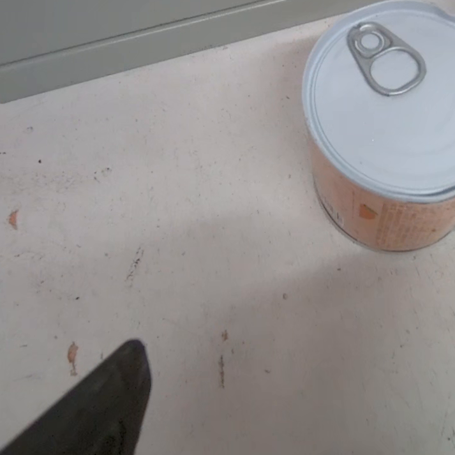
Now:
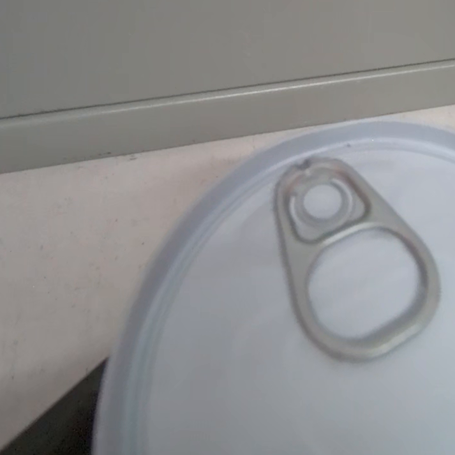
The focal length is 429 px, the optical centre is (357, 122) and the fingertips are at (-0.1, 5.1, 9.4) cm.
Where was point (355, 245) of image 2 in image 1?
[388, 57]
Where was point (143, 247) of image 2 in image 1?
[250, 97]
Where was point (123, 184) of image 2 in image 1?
[225, 64]
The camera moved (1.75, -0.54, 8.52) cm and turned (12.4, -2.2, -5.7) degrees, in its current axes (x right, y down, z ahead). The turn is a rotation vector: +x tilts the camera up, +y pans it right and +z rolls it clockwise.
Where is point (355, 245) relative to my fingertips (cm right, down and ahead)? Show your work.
In image 1: (388, 57)
Lens distortion: small, but non-square pixels can throw off triangulation
Depth: about 6.8 cm
Right of the camera: about 0.0 cm
Down from the camera: about 1.8 cm
Offset = (right, down, depth) - fingertips = (0.0, 1.8, 6.8) - (-0.1, 5.1, 9.4) = (0.1, -3.3, -2.6) cm
Between the fingers? no
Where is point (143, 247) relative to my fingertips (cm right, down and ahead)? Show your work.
In image 1: (250, 97)
Lens distortion: small
Corrected for the turn = (250, 97) rotated by (-12.4, 2.2, 5.7) degrees = (265, 180)
Shift in x = 265 - 143 = 122 px
Pixels from centre = 265 - 357 = -92 px
Depth = (focal length * move right - pixels from centre * move ahead) / shift = (429 * 1.75 - (-92) * 8.52) / 122 = (750.75 - (-783.84)) / 122 = 1534.59 / 122 = 12.6 cm
Right of the camera: about -6.3 cm
Down from the camera: about 3.4 cm
Offset = (right, down, depth) - fingertips = (-6.3, 3.4, 12.6) - (-0.1, 5.1, 9.4) = (-6.2, -1.7, 3.2) cm
Between the fingers? no
